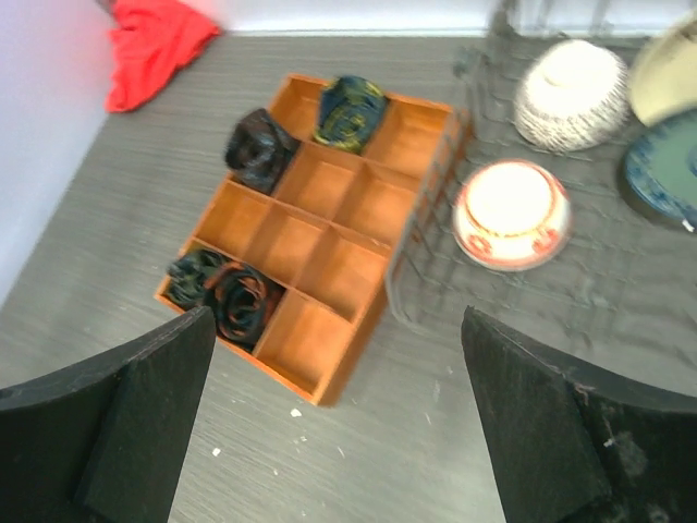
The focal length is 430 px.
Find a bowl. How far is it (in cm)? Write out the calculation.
Position in the image: (572, 106)
Edges: (571, 39), (571, 150)
Apparent size = 150 − 39 = 111 px
True size ≈ 10.4 cm
Depth = focal length × true size / apparent size = 430 × 10.4 / 111 = 40.3 cm
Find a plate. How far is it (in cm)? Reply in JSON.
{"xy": [657, 179], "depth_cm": 36.1}
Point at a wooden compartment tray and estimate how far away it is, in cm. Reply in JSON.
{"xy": [322, 236], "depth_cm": 47.4}
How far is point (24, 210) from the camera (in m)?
0.750
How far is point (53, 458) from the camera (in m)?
0.068
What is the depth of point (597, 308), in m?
0.387
